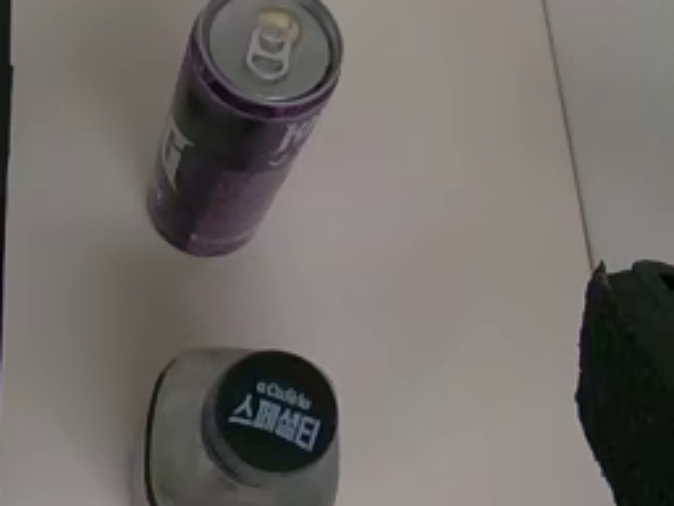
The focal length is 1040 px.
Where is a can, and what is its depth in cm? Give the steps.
Location: (263, 53)
Endpoints: (173, 97), (305, 140)
Apparent span = √((305 - 173)² + (140 - 97)²) = 139 px
Real span ≈ 5.3 cm
Distance from the camera = focal length · real span / apparent span = 1040 · 5.3 / 139 = 39.7 cm
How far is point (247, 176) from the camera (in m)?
0.41
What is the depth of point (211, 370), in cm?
34.2
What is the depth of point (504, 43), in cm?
59.5
